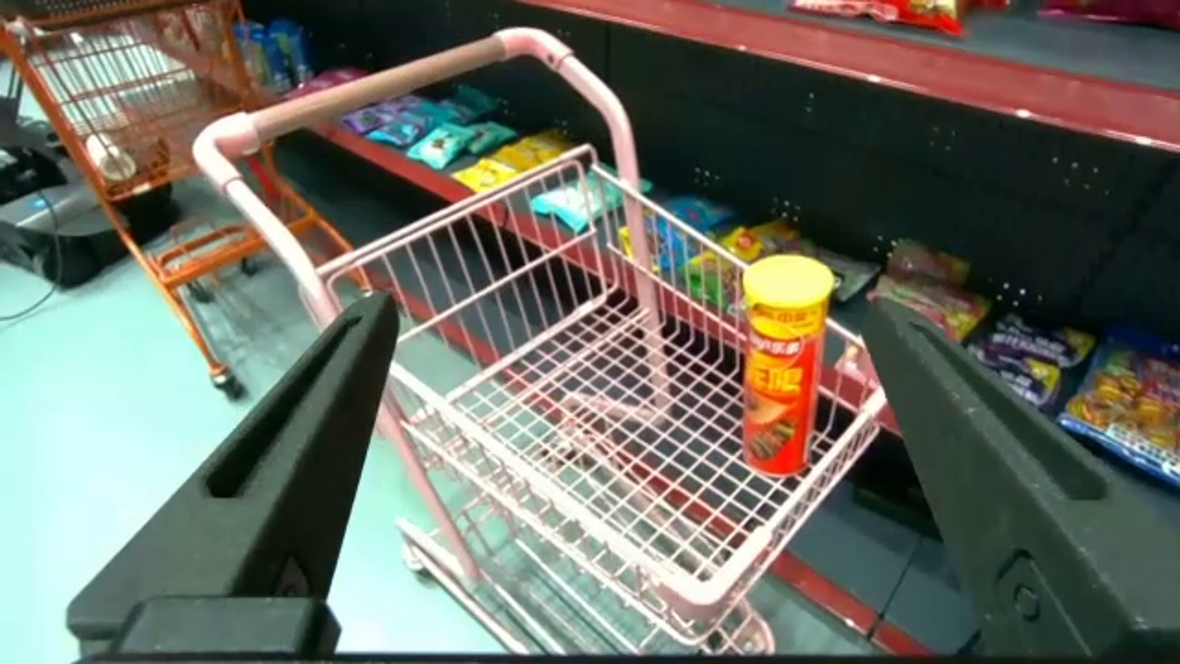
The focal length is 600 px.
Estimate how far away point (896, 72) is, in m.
0.558
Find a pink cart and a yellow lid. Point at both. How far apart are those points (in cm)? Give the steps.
Pink cart: at (369, 89), depth ≈ 60.4 cm
Yellow lid: at (790, 281), depth ≈ 47.0 cm
Gap in the image plane ≈ 43.2 cm
Depth gap = 60.4 − 47.0 = 13.4 cm
Straight-line distance = √(gap in the image plane² + depth gap²) = √(43.2² + 13.4²) = 45.2 cm
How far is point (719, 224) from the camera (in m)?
1.066
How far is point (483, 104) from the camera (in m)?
1.377
